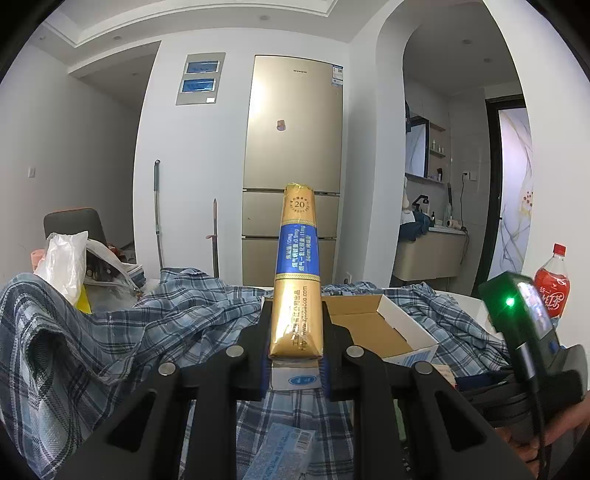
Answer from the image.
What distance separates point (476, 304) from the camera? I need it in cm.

46.2 centimetres

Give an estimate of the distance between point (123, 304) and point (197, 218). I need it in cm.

137.5 centimetres

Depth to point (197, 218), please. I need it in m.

1.579 metres

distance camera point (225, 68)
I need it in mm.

1305 millimetres

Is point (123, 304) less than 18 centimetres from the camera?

nope

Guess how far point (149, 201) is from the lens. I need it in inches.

57.7 inches

